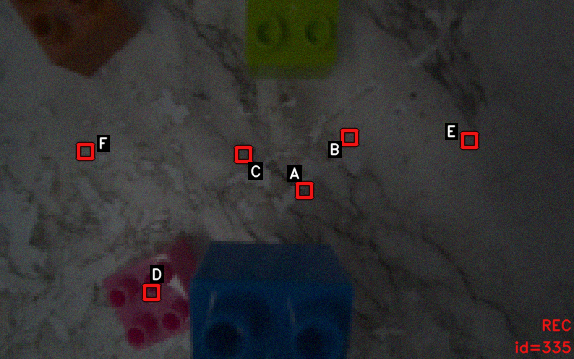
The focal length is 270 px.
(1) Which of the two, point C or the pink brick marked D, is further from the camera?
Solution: Point C
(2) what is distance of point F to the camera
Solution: Roughly 11.6cm
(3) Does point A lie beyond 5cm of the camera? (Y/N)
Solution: Y
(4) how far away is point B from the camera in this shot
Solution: Roughly 12.0cm
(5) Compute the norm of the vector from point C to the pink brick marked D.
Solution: Roughly 6.4cm
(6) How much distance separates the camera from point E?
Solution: Roughly 12.2cm
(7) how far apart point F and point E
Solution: Roughly 16.7cm
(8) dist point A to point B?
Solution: Roughly 2.8cm
